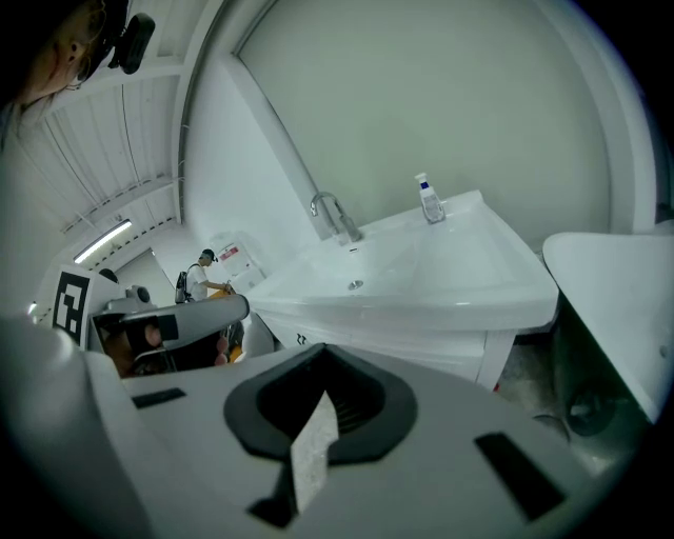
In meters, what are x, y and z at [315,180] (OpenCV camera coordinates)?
(-0.094, -0.506, 0.855)

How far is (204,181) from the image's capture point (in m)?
1.309

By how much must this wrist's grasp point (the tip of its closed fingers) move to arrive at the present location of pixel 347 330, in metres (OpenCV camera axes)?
(0.044, 0.100, 0.260)

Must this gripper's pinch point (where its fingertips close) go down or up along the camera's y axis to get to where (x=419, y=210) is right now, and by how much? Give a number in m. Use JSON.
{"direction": "up", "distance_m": 0.263}

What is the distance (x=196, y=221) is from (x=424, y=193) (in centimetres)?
314.1

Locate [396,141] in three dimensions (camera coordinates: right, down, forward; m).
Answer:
(0.274, -0.530, 0.537)

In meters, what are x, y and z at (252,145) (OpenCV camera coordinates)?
(-0.481, -0.738, 0.762)

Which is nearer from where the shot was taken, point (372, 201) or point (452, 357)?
point (452, 357)

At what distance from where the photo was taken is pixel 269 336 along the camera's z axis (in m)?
1.445

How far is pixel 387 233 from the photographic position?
1.932 feet

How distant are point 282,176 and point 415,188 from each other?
0.678 meters

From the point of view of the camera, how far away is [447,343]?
0.216 metres

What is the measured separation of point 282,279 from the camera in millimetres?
718

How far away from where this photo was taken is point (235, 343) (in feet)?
4.428

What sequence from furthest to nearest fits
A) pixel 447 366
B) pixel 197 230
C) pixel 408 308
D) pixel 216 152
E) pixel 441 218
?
pixel 197 230, pixel 216 152, pixel 441 218, pixel 447 366, pixel 408 308

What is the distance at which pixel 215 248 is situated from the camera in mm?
1343

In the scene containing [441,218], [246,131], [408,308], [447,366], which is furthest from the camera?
[246,131]

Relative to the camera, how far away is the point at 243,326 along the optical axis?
1.375 metres

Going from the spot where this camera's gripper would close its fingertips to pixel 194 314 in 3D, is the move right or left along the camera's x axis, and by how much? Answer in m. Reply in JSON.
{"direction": "left", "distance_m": 0.098}

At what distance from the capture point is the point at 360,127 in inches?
22.52

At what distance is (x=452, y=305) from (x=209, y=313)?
244mm

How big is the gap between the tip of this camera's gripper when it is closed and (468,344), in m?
0.258

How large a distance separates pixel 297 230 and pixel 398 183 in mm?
619

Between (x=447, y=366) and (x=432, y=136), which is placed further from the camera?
(x=432, y=136)

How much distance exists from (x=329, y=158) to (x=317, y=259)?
539 mm

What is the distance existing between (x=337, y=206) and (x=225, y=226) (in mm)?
1484
